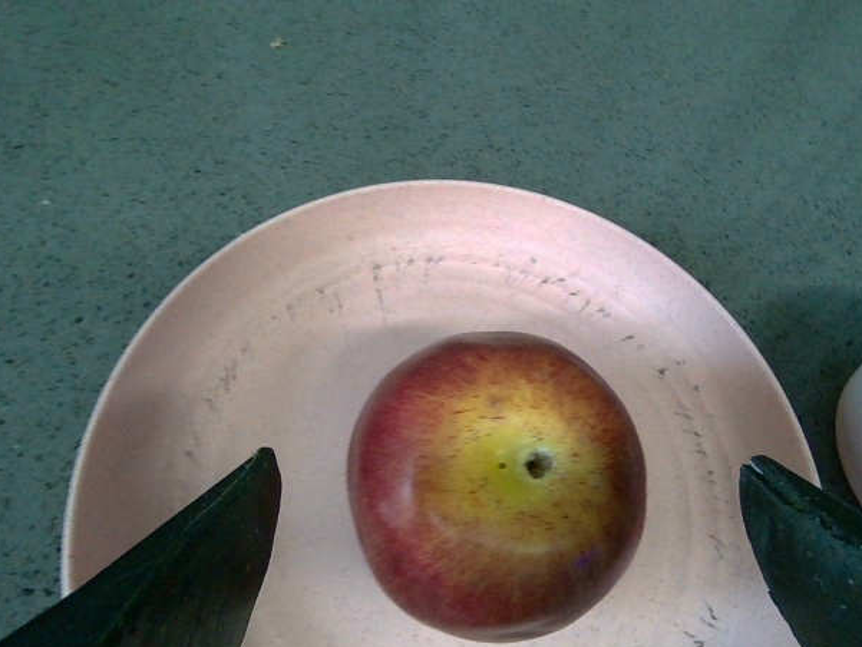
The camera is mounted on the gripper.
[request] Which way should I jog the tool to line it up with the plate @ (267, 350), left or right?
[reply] left
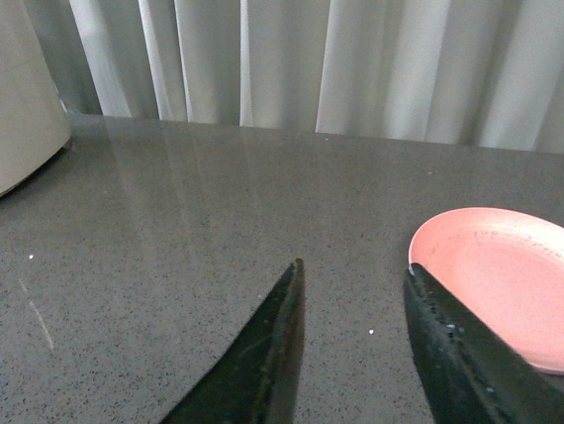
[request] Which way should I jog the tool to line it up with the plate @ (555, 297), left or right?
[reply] right
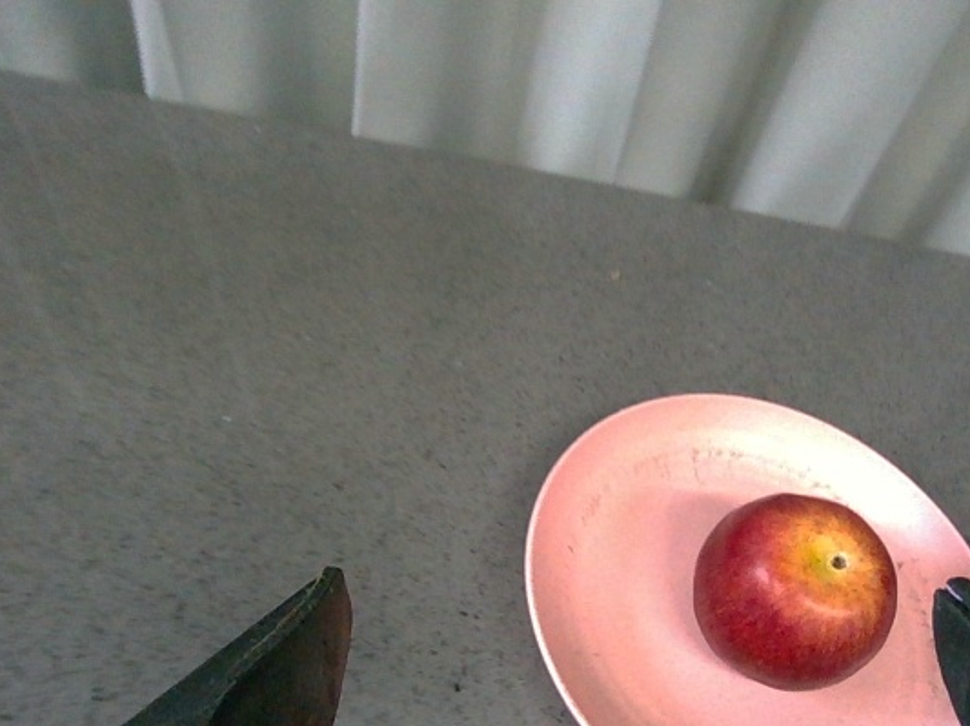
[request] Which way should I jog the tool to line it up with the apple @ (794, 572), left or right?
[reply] right
